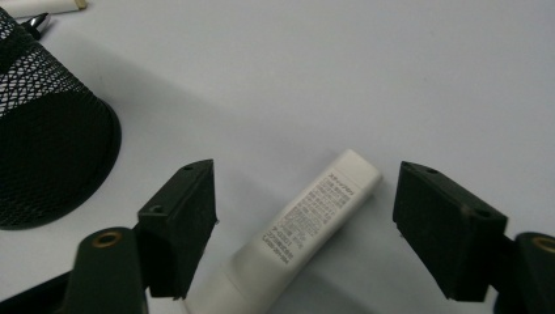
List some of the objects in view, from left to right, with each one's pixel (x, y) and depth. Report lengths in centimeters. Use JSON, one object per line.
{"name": "black pen", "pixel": [35, 26], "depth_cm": 20.0}
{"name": "black mesh pen holder", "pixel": [59, 141], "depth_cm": 12.5}
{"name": "white tube", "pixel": [261, 270], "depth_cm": 10.0}

